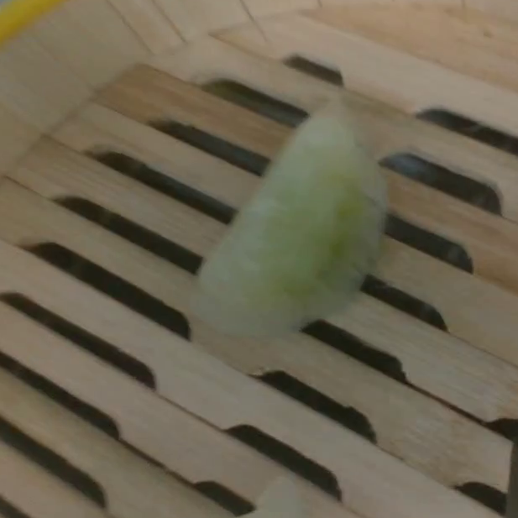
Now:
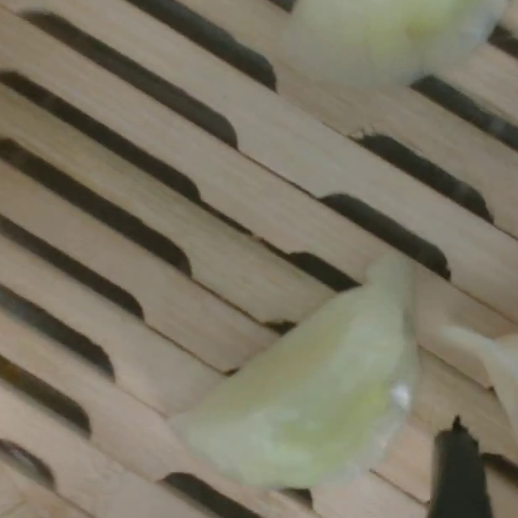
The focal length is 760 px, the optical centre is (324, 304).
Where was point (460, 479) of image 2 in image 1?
on the gripper
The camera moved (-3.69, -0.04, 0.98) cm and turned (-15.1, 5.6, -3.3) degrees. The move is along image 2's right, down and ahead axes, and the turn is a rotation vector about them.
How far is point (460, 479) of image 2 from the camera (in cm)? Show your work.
Same point in image 1: it moves with the camera, so can't triangulate
Estimated depth: about 9.8 cm
